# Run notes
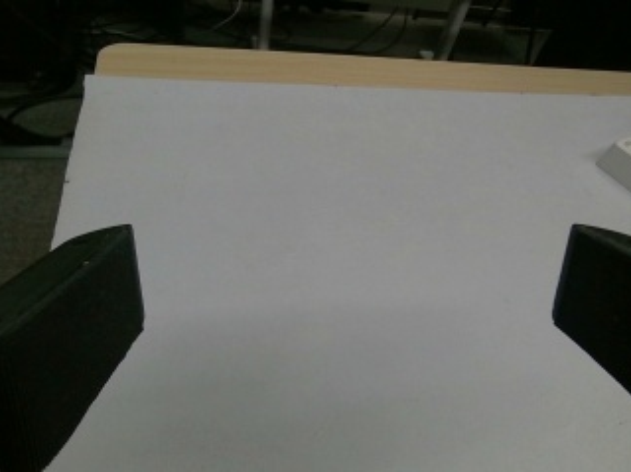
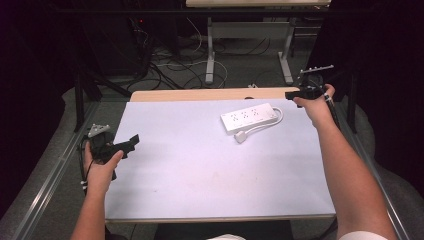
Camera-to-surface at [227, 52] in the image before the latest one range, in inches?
16.7

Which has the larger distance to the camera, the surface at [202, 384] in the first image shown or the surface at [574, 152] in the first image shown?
surface at [574, 152] in the first image shown

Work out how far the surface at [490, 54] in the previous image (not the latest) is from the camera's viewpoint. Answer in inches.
78.5

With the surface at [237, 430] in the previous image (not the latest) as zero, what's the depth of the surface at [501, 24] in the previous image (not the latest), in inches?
77.0

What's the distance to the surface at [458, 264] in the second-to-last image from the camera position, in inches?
10.5

